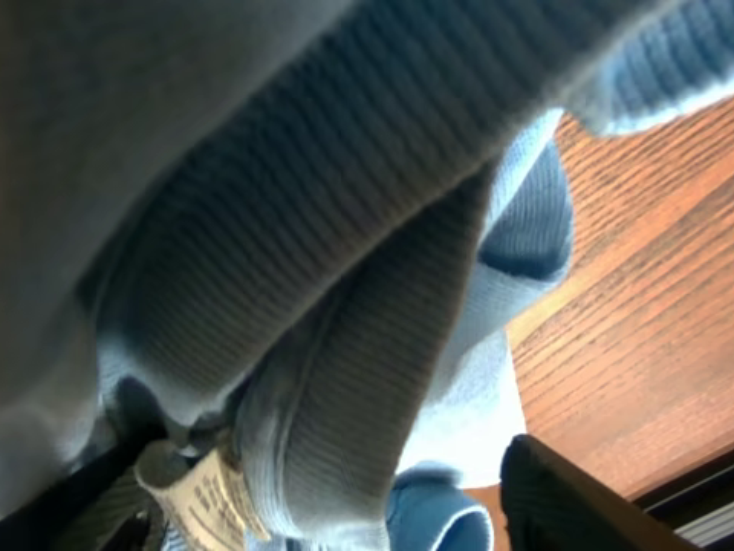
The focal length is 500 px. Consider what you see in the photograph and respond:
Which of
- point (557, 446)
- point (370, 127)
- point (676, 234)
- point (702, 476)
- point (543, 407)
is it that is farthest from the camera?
point (702, 476)

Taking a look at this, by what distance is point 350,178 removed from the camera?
6.6 centimetres

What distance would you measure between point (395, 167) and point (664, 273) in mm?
106

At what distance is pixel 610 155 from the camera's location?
10.5 centimetres

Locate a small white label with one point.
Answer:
(196, 490)

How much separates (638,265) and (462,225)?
0.082 meters

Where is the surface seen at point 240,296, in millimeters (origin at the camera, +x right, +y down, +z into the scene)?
(-19, 3, 72)

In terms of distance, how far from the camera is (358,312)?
8.0 centimetres

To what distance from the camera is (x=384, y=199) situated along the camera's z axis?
67 mm

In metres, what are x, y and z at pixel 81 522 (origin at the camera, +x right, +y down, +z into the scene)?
(-0.036, 0.032, 0.061)

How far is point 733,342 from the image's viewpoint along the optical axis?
17.5cm

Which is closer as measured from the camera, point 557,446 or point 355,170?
point 355,170

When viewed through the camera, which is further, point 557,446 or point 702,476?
point 702,476

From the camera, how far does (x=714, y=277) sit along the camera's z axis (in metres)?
0.146

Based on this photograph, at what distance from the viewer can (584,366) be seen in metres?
0.159

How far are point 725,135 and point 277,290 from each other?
0.341ft

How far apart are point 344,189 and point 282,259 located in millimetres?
13

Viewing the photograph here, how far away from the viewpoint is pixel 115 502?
70 millimetres
